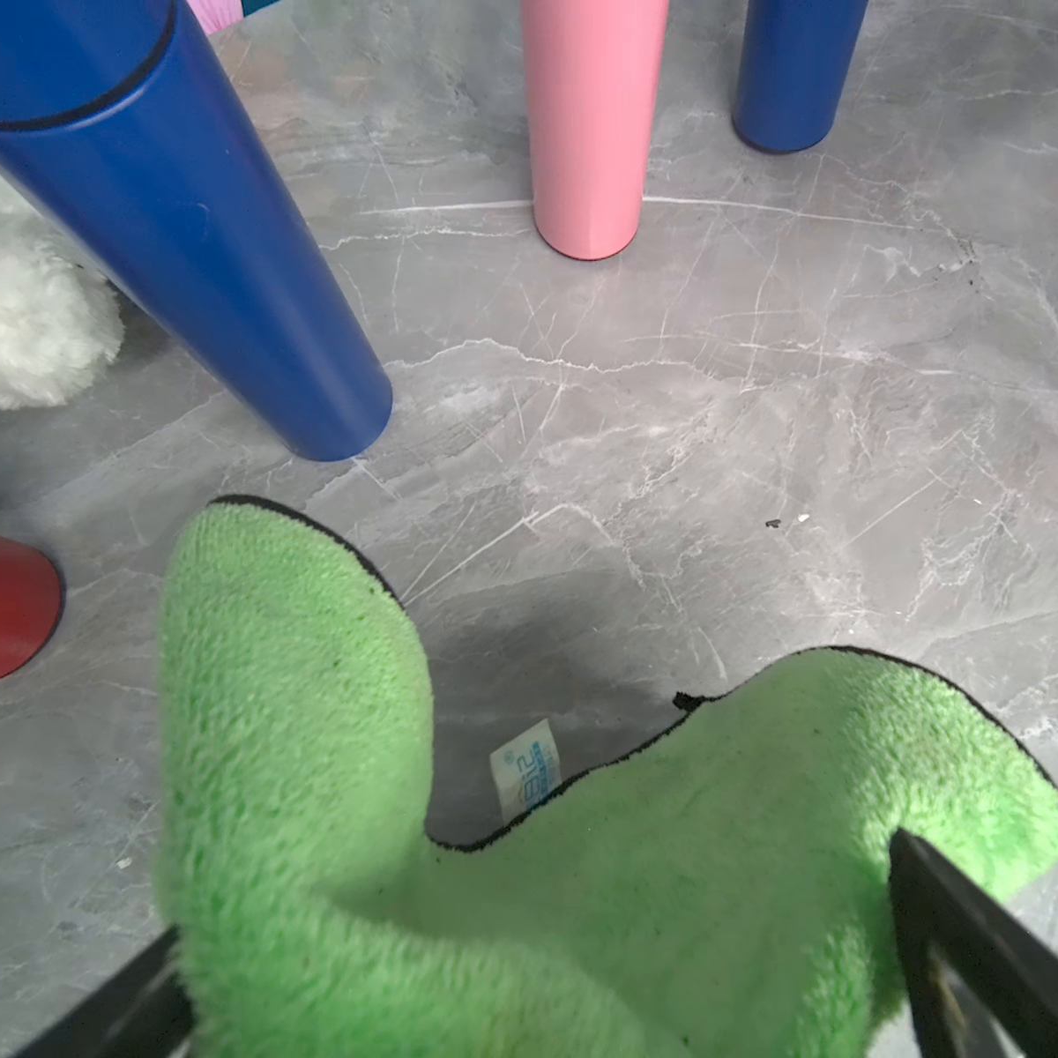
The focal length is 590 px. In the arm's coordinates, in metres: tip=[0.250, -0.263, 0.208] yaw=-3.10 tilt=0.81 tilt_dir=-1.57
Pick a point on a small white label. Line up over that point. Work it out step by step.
Small white label: pixel (526, 769)
Spot straight below the gripper: (590, 792)
Gap right in the picture ≈ -0.031 m
Gap up in the picture ≈ 0.009 m
Picture right, in the arm's axes = (cos(yaw), sin(yaw)) = (cos(-3.10), sin(-3.10)) = (-0.999, -0.042)
Picture up, in the arm's axes = (-sin(yaw), cos(yaw)) = (0.042, -0.999)
Move = gap right × picture right + gap up × picture up = -0.031 × (-0.999, -0.042) + 0.009 × (0.042, -0.999) = (0.031, -0.008) m
New position = tip + move = (0.250, -0.263) + (0.031, -0.008) = (0.281, -0.271) m
Distance to move = √(0.031² + (-0.008)²) = 0.032 m
Lined up before the move (within 0.02 m)? 0.032 ≥ 0.02, so no
